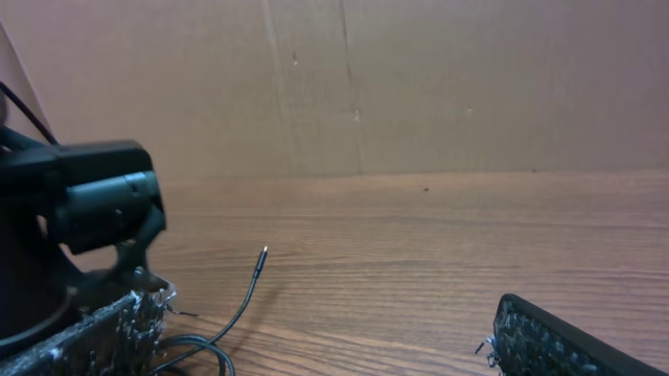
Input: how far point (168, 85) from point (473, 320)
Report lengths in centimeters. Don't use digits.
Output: Seventy-one centimetres
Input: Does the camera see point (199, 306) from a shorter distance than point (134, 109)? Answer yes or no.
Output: Yes
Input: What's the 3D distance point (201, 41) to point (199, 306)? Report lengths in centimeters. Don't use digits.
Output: Fifty centimetres
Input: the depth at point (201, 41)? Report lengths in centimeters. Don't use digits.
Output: Sixty-five centimetres
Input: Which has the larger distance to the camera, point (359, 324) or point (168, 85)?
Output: Point (168, 85)
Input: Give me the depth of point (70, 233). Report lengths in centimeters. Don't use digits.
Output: Twenty centimetres
